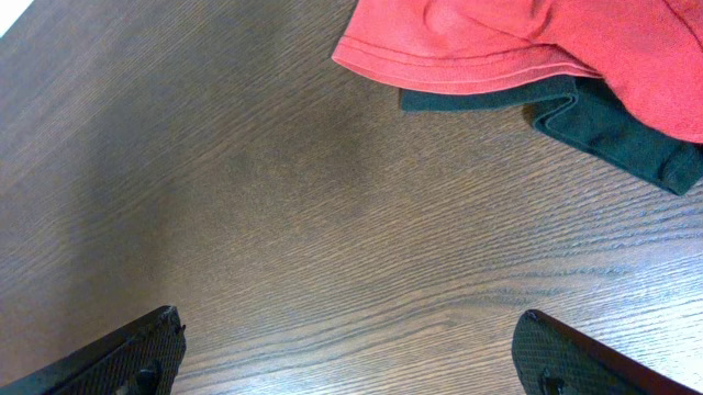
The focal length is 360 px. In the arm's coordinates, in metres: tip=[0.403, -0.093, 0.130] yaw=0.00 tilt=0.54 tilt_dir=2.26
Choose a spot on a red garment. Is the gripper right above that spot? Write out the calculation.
Red garment: pixel (527, 32)
Where the gripper would land: (428, 247)
Error right in the image ≈ 0.054 m
Error up in the image ≈ 0.120 m
Image right, in the arm's axes = (cos(yaw), sin(yaw)) = (cos(0.00), sin(0.00)) = (1.000, 0.000)
Image up, in the arm's axes = (-sin(yaw), cos(yaw)) = (0.000, 1.000)
Move = error right × image right + error up × image up = 0.054 × (1.000, 0.000) + 0.120 × (0.000, 1.000) = (0.054, 0.120) m
Goal = tip + move = (0.403, -0.093) + (0.054, 0.120) = (0.457, 0.027) m
Distance to move = √(0.054² + 0.120²) = 0.132 m
Lined up (within 0.02 m)? 0.132 ≥ 0.02, so no
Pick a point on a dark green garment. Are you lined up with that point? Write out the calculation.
Dark green garment: pixel (615, 125)
Where the gripper would land: (428, 247)
Error right in the image ≈ 0.096 m
Error up in the image ≈ 0.070 m
Image right, in the arm's axes = (cos(yaw), sin(yaw)) = (cos(0.00), sin(0.00)) = (1.000, 0.000)
Image up, in the arm's axes = (-sin(yaw), cos(yaw)) = (0.000, 1.000)
Move = error right × image right + error up × image up = 0.096 × (1.000, 0.000) + 0.070 × (0.000, 1.000) = (0.096, 0.070) m
Goal = tip + move = (0.403, -0.093) + (0.096, 0.070) = (0.499, -0.023) m
Distance to move = √(0.096² + 0.070²) = 0.119 m
Lined up (within 0.02 m)? 0.119 ≥ 0.02, so no
